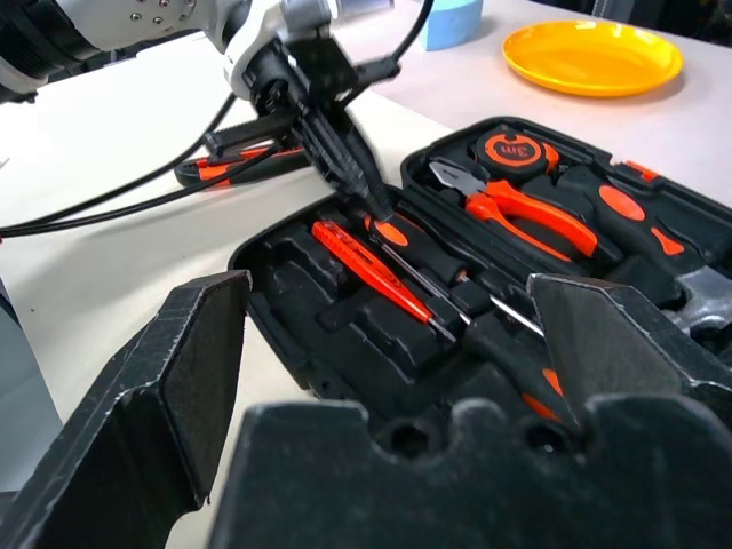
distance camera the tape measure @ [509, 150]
35.5 cm.
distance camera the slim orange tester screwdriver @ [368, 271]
27.7 cm.
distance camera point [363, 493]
4.1 cm.
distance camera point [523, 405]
22.0 cm.
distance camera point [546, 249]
27.7 cm.
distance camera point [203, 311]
7.2 cm.
